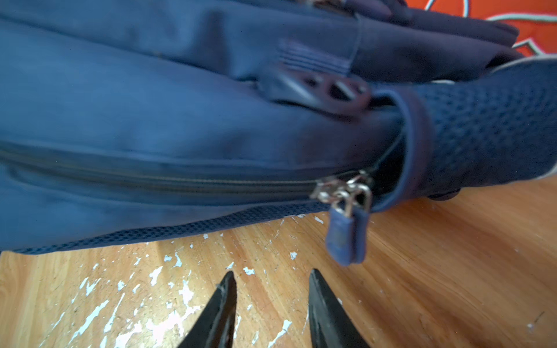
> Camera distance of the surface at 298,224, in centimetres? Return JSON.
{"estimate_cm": 21}
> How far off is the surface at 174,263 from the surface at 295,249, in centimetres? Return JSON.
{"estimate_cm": 13}
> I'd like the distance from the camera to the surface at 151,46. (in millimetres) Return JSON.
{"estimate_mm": 67}
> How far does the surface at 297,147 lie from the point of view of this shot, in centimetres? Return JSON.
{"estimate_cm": 7}
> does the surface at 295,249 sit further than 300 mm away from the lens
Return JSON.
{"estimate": false}
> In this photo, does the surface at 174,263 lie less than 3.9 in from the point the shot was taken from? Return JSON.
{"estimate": false}
